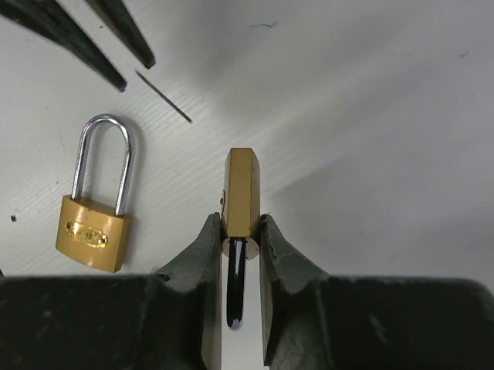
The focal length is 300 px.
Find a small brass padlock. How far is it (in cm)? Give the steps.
Pixel: (93, 229)
Edges: (87, 264), (112, 115)
Span in pixels = √((112 - 87)² + (264 - 115)²) = 151 px
Real span ≈ 11.3 cm
Distance from the camera = focal length × real span / span in pixels = 300 × 11.3 / 151 = 22.5 cm
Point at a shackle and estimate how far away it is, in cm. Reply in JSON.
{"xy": [102, 119], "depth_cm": 22.0}
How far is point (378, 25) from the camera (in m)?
0.17
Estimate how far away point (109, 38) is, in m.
0.21
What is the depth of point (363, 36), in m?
0.17
